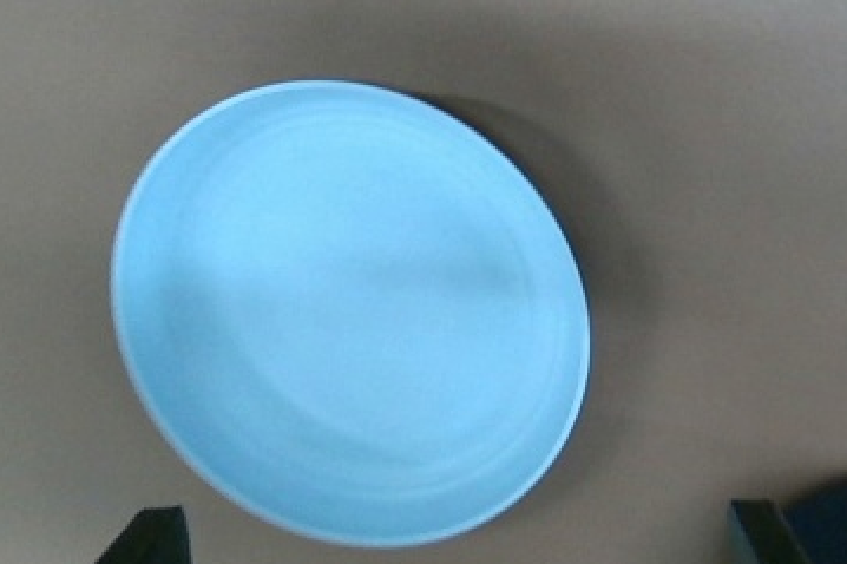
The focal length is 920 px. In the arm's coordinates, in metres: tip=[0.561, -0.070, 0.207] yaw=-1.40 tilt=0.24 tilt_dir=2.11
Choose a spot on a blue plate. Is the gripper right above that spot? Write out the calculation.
Blue plate: at (350, 303)
Where the gripper would land: (601, 238)
Error right in the image ≈ -0.105 m
Error up in the image ≈ -0.032 m
Image right, in the arm's axes = (cos(yaw), sin(yaw)) = (cos(-1.40), sin(-1.40)) = (0.170, -0.985)
Image up, in the arm's axes = (-sin(yaw), cos(yaw)) = (0.985, 0.170)
Move = error right × image right + error up × image up = -0.105 × (0.170, -0.985) + (-0.032) × (0.985, 0.170) = (-0.049, 0.098) m
Goal = tip + move = (0.561, -0.070) + (-0.049, 0.098) = (0.512, 0.028) m
Length of the move = √((-0.049)² + 0.098²) = 0.110 m
Lined up (within 0.02 m)? 0.110 ≥ 0.02, so no
